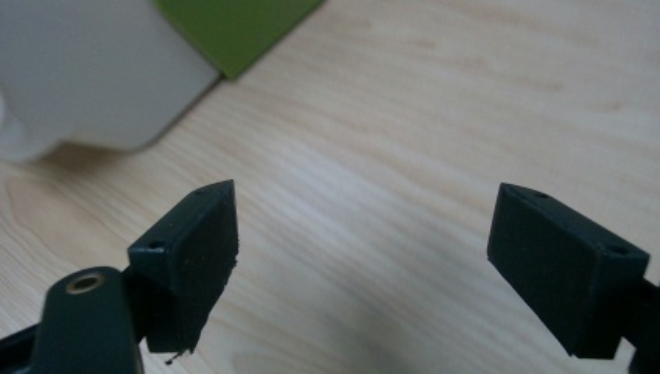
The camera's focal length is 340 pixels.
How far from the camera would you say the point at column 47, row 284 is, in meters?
0.150 meters

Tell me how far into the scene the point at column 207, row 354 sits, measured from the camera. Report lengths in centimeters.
13.5 centimeters

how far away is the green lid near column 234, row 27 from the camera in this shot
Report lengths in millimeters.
196 millimeters

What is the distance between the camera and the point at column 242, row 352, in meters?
0.135 meters

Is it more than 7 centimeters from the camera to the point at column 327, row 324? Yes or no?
yes

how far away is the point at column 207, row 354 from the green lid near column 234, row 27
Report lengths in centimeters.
17.1 centimeters

